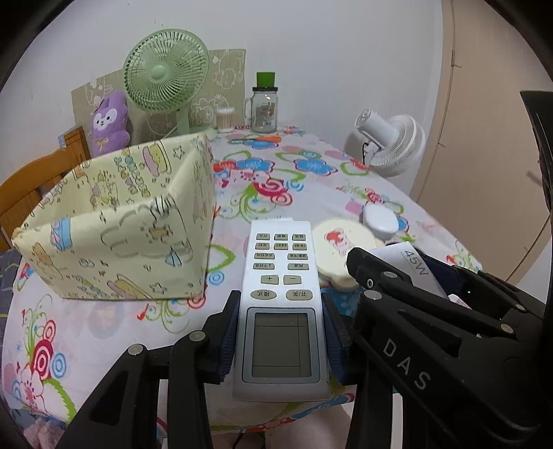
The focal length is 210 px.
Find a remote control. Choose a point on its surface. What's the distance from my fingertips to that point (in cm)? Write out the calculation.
Where the fingertips would meet: at (278, 296), depth ≈ 13.1 cm
Remote control: at (281, 346), depth ≈ 9.0 cm
Ahead = object depth - fingertip depth = 9.0 - 13.1 = -4.1 cm
Right of the fingertips ≈ 0.1 cm
Down from the fingertips ≈ 1.4 cm
Straight-line distance = sqrt(ahead^2 + right^2 + down^2) = sqrt((-4.1)^2 + 0.1^2 + 1.4^2) = 4.3 cm
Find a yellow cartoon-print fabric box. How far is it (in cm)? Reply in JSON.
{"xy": [123, 228], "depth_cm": 10.2}
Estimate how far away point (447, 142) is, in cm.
78.5
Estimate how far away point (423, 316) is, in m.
0.055
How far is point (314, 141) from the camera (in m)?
0.510
